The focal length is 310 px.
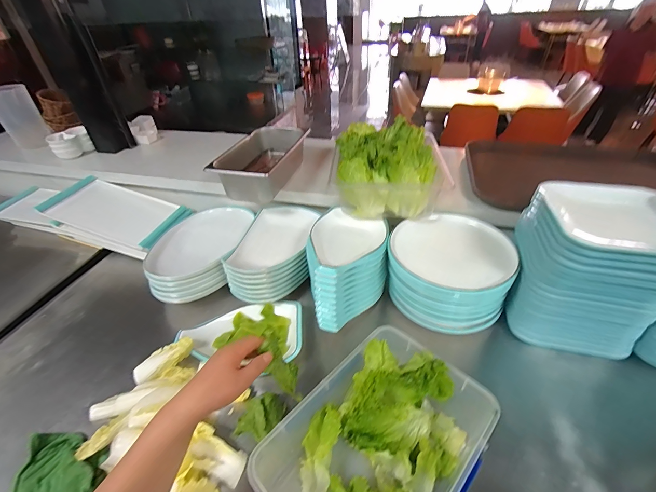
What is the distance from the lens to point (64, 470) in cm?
48.3

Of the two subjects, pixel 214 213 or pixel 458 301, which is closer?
pixel 458 301

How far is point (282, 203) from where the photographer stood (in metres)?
0.871

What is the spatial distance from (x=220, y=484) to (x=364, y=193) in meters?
0.603

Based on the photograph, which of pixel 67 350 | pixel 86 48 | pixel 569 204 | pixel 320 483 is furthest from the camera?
pixel 86 48

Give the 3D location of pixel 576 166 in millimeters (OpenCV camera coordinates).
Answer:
(839, -267, 1049)

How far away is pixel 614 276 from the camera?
0.516m

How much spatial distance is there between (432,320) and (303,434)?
368 mm

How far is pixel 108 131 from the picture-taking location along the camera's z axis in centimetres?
128.0

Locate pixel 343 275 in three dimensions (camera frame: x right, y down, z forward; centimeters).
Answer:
(2.9, 5.6, 59.7)

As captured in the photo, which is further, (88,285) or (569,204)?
(88,285)

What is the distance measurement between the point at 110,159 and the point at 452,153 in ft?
4.159

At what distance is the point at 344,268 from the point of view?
0.607 m

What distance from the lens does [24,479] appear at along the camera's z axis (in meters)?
0.486

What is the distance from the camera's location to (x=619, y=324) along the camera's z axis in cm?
57.1

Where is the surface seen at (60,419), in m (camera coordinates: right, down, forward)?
(-0.493, 0.319, 0.574)

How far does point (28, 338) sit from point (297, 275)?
0.607 m

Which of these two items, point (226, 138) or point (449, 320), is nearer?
point (449, 320)

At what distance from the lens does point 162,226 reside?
3.073 ft

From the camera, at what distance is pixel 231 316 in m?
0.720

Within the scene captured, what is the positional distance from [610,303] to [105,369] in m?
0.994

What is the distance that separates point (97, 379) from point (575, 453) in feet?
2.905

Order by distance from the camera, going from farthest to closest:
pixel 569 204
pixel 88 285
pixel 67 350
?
pixel 88 285 → pixel 67 350 → pixel 569 204
